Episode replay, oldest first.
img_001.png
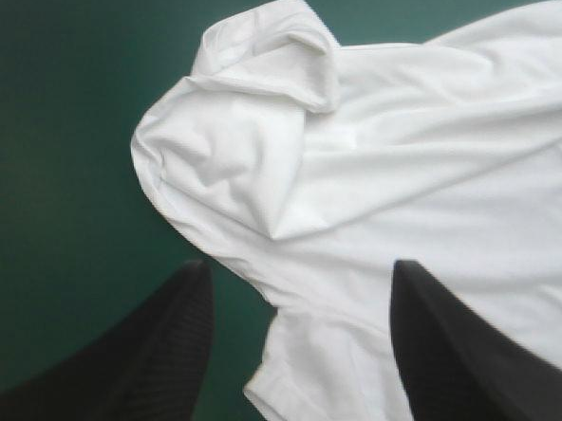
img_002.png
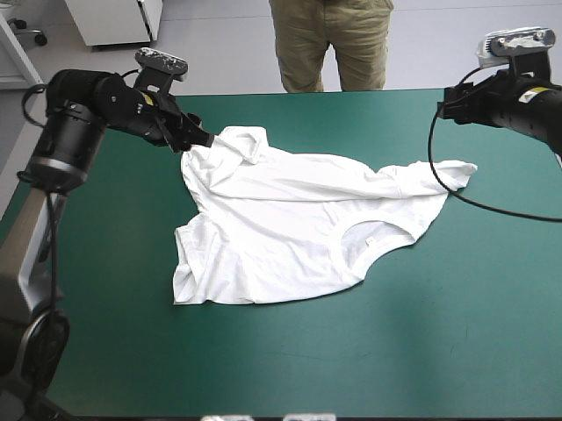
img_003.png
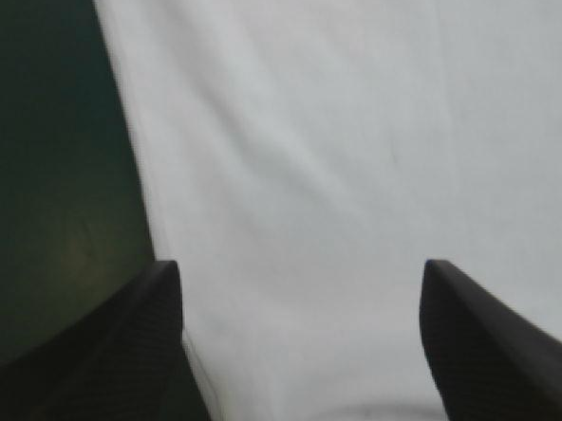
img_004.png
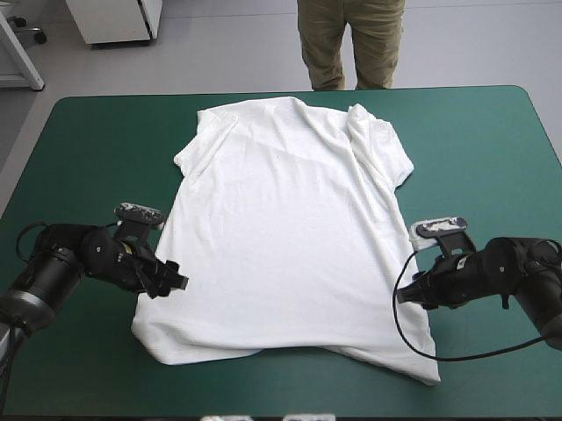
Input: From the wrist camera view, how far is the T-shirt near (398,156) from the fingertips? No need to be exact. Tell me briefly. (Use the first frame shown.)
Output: The fingertips are 27 centimetres from the T-shirt near (398,156).
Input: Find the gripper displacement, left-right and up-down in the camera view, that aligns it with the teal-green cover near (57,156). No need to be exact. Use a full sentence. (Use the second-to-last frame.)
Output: Move 10 centimetres to the left and 1 centimetre up to align with the teal-green cover near (57,156).
